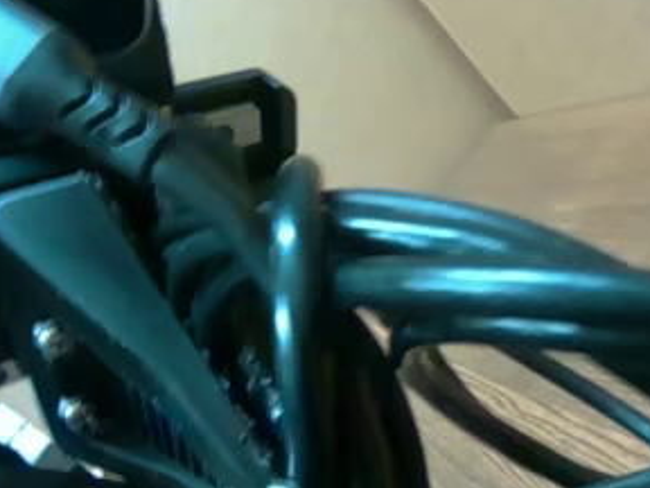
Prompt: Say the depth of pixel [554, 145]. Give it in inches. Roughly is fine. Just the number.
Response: 35

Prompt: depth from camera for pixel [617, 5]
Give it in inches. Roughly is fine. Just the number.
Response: 29

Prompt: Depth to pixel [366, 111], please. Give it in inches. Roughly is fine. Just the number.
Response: 43

